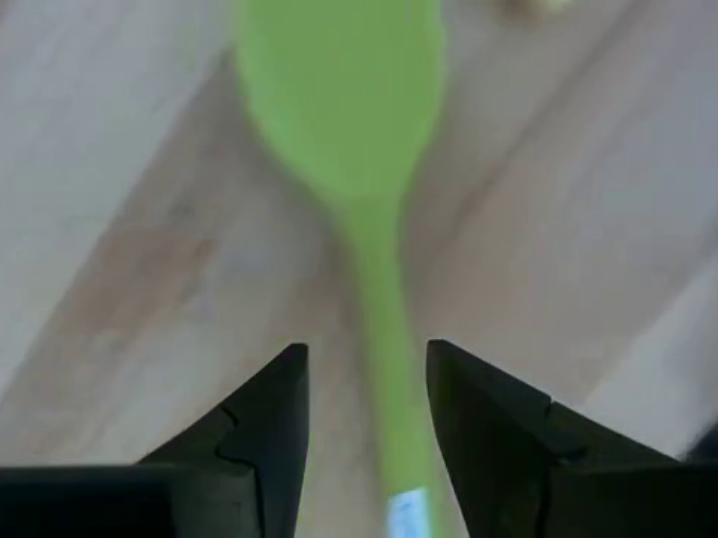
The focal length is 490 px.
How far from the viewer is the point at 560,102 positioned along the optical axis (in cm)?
12.6

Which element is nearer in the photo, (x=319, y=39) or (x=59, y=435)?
(x=319, y=39)

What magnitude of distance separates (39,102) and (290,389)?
8.6 centimetres

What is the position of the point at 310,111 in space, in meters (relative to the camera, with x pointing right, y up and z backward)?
(-0.011, 0.034, -0.103)

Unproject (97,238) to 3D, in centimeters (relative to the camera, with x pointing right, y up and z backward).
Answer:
(-6.3, 0.7, -11.2)

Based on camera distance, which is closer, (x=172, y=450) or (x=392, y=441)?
(x=172, y=450)

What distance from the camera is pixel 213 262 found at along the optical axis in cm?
11.9

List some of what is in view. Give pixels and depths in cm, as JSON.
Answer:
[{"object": "lime-green spoon", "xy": [352, 106], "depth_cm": 10.5}]

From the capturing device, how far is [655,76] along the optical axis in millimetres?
130

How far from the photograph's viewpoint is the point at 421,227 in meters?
0.13

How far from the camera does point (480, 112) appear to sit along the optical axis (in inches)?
4.84

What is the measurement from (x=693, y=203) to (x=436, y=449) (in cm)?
9.9

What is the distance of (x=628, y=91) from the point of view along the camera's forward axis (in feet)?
0.42

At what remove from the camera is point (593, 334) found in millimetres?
145

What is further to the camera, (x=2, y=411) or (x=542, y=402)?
(x=2, y=411)

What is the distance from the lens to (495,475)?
75 mm

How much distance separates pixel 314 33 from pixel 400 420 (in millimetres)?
101

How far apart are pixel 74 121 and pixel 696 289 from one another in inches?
6.80
